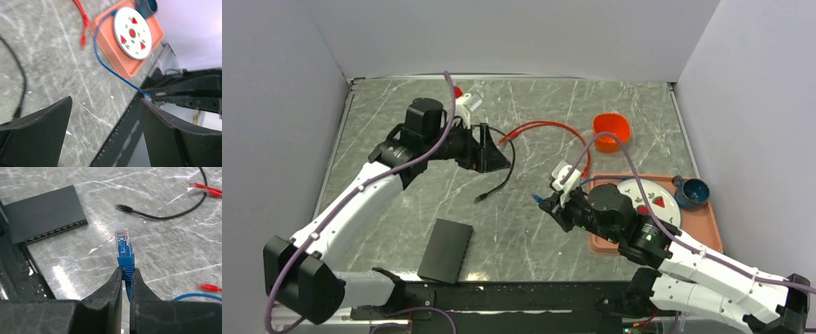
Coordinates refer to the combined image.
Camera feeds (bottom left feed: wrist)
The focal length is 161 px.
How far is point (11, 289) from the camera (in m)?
0.321
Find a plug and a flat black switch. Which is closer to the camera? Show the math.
Plug: at (124, 247), depth ≈ 13.3 cm
Flat black switch: at (43, 213), depth ≈ 35.5 cm
Depths: 13.3 < 35.5
Closer: plug
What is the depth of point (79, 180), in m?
0.418
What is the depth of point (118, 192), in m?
0.412
